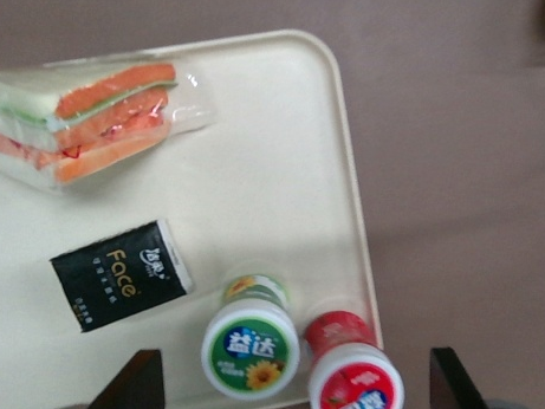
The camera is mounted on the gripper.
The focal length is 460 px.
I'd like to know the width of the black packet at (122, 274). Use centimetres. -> 7.3 centimetres
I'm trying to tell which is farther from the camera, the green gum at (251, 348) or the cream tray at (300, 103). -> the cream tray
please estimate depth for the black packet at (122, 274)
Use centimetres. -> 29.6 centimetres
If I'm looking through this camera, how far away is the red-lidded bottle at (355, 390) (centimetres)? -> 26.5 centimetres
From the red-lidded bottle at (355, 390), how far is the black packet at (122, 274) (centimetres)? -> 16.5 centimetres
